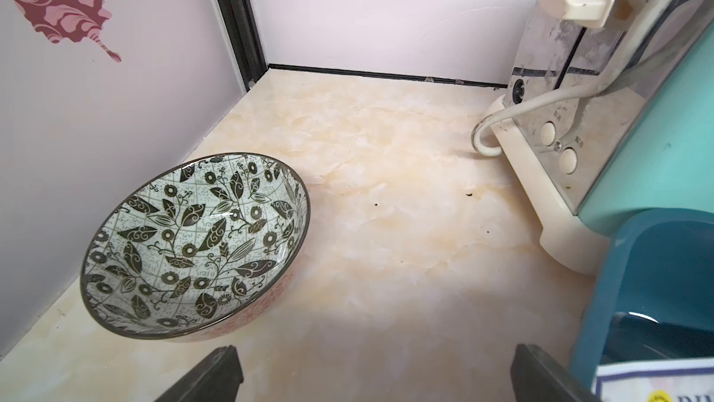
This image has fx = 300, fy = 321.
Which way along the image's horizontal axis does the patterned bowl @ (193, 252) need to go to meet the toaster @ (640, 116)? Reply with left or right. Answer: right
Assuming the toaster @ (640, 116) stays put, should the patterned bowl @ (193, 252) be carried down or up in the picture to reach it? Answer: up
